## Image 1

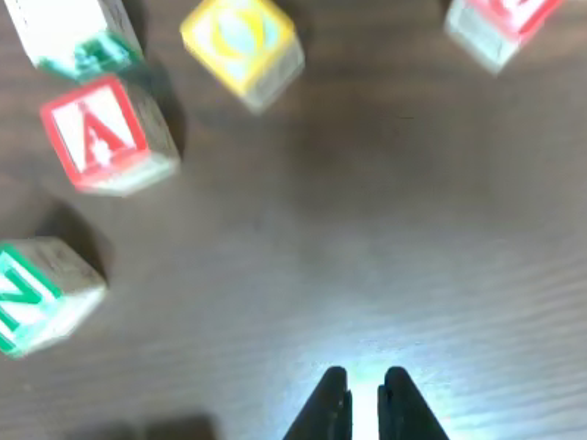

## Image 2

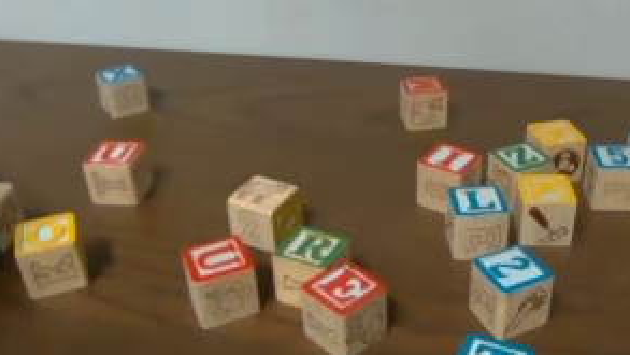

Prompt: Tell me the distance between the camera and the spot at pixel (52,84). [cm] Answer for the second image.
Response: 62.9

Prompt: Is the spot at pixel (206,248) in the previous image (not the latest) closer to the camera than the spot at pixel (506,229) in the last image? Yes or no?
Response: yes

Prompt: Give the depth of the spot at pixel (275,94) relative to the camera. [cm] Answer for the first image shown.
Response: 19.7

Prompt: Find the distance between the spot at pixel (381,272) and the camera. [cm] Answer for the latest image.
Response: 38.2

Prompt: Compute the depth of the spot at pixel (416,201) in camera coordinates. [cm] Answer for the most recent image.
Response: 43.8

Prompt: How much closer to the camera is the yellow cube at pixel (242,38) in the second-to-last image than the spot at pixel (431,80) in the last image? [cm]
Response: 35.0

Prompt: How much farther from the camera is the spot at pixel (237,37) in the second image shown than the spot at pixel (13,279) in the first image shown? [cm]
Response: 48.1

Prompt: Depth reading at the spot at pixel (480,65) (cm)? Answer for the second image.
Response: 60.7

